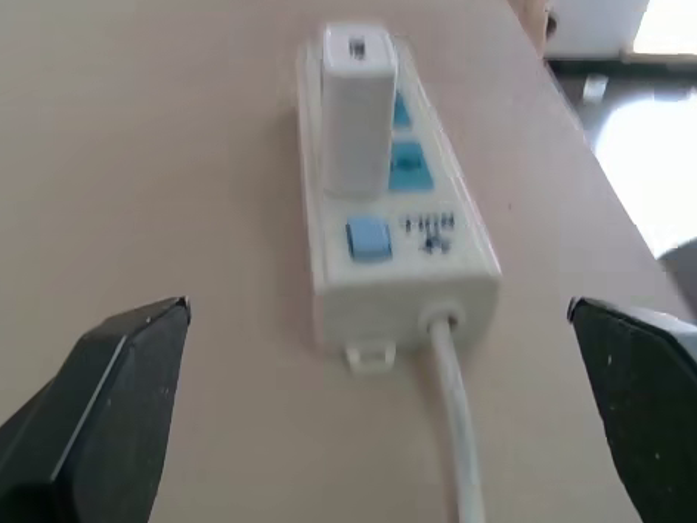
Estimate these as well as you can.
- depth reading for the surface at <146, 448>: 7.8 centimeters.
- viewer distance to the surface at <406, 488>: 15.8 centimeters.
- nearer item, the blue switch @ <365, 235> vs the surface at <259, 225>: The blue switch @ <365, 235>.
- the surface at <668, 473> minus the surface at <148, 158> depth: -18.9 centimeters.
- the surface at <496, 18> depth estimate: 41.1 centimeters.
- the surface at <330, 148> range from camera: 18.2 centimeters.
